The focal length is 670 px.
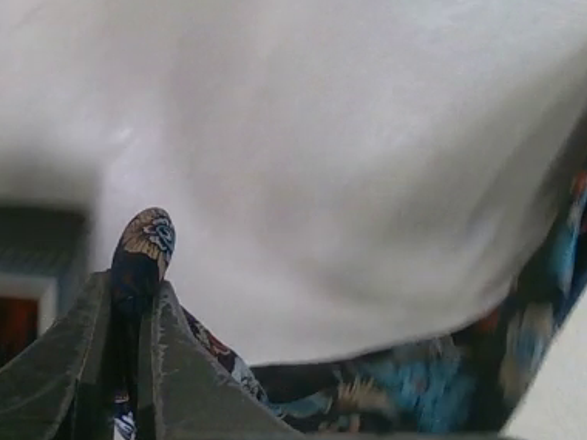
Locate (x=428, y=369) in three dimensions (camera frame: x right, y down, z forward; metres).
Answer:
(0.054, 0.061, 0.296)

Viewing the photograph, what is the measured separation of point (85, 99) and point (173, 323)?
0.142 meters

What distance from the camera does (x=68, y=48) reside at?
0.217m

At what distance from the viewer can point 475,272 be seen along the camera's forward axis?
281 millimetres

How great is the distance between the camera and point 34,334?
0.211 m

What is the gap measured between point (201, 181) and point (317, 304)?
0.235 feet

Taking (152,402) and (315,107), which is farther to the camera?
(315,107)

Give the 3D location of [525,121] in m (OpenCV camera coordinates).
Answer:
(0.081, -0.036, 0.255)

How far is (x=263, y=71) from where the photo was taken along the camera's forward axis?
0.232 m

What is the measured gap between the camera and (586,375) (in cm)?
31.2

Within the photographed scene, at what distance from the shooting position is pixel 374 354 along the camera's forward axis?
0.292m

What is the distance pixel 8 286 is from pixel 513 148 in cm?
18.4

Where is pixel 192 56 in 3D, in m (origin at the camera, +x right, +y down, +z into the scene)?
(-0.035, -0.057, 0.226)

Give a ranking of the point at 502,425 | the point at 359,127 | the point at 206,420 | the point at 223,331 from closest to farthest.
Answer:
the point at 206,420 → the point at 359,127 → the point at 223,331 → the point at 502,425

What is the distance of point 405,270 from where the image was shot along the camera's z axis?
27.6cm

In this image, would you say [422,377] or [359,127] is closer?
[359,127]

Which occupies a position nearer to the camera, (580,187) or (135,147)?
(135,147)

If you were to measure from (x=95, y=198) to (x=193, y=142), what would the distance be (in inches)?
1.71

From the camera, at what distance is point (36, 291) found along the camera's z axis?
20.2 centimetres

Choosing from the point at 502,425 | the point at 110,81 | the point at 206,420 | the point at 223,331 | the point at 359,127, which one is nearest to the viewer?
the point at 206,420

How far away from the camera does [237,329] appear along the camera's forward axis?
0.912 feet

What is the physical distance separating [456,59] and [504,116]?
2.9 centimetres

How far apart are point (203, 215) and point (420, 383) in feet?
0.388
